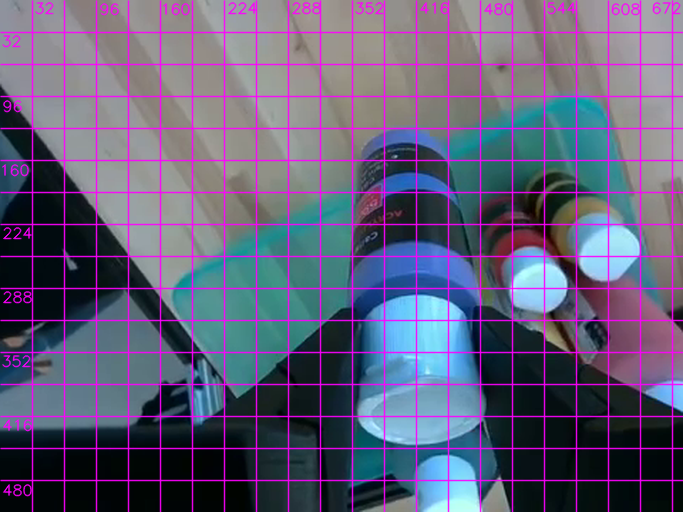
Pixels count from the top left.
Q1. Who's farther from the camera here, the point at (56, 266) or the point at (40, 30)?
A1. the point at (56, 266)

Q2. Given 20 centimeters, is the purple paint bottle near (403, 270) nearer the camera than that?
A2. yes

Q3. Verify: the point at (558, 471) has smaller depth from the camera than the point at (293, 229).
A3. yes

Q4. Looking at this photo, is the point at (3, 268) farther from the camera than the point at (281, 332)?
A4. yes

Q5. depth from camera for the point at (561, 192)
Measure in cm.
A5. 23.7 centimeters

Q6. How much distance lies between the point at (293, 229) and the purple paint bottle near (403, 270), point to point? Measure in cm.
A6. 22.3 centimeters

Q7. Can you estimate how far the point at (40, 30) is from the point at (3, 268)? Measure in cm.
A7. 49.1 centimeters

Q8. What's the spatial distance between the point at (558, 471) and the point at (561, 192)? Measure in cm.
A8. 20.4 centimeters

